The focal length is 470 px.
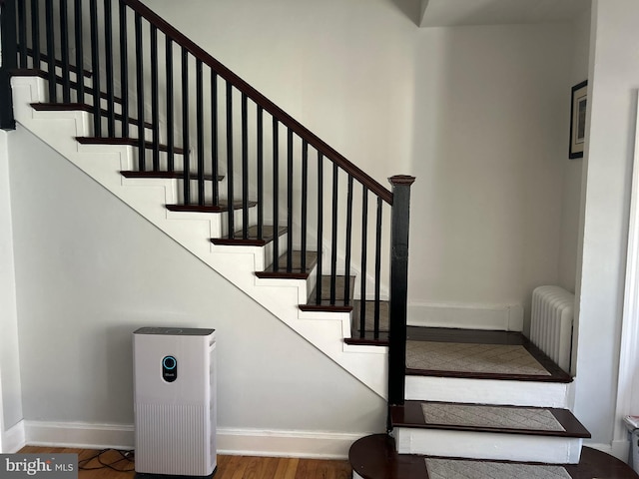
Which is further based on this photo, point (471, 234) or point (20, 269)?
point (471, 234)

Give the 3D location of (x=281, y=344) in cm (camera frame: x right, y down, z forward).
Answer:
(-21, 58, 260)

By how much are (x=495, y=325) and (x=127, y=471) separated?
2578mm

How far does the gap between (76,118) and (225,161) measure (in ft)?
3.87

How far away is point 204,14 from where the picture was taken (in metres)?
3.45

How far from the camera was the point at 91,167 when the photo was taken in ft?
8.41

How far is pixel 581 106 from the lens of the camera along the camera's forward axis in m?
3.01

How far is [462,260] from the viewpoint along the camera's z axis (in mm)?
3486

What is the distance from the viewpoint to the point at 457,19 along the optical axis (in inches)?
126

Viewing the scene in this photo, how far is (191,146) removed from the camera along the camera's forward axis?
3.62 meters

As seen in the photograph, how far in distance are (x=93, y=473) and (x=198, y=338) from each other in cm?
92

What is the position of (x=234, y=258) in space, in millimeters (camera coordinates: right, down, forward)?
(-463, 106, 2561)

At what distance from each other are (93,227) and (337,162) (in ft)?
4.58

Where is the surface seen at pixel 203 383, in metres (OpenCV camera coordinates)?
(-0.58, 0.73, 2.37)

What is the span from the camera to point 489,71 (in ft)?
11.0

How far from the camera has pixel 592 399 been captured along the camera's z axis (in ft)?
8.43

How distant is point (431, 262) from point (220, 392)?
178 centimetres

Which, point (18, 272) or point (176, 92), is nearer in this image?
point (18, 272)

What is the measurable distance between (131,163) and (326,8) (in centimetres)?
183

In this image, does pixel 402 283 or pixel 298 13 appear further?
pixel 298 13

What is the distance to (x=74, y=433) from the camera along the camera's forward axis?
106 inches
